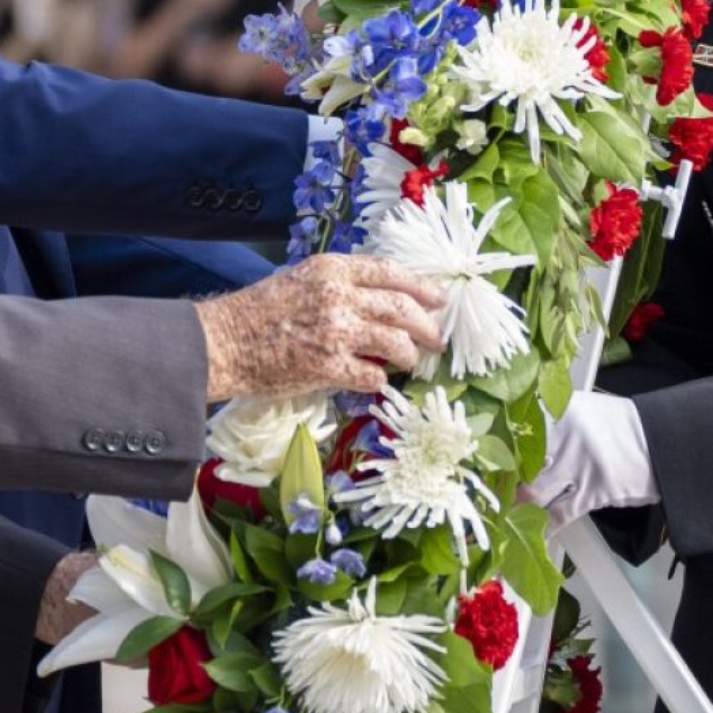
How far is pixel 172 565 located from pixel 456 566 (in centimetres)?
34

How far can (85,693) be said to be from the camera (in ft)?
24.5

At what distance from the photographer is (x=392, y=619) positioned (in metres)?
5.78

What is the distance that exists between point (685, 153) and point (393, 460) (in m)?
0.76

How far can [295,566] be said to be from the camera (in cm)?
591

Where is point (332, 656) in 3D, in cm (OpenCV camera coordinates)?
(-2, 31, 577)

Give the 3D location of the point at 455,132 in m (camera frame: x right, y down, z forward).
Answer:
(0.11, -0.24, 6.01)

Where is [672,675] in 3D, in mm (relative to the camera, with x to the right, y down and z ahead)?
(355, 358, 6311)

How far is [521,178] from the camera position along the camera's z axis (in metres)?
5.99

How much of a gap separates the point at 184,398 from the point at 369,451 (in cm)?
23

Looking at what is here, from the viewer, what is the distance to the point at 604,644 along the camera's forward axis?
16116mm

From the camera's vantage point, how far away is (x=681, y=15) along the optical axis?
640cm

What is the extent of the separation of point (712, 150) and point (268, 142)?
0.58 meters

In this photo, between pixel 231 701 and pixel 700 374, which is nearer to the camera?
pixel 231 701

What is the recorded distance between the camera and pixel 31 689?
21.8 ft

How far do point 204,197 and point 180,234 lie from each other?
14cm

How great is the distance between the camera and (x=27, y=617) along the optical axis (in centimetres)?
657

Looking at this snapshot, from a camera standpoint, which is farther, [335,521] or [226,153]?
[226,153]

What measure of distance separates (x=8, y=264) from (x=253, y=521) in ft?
5.77

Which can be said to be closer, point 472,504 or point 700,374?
point 472,504

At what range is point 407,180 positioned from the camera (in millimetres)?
5955
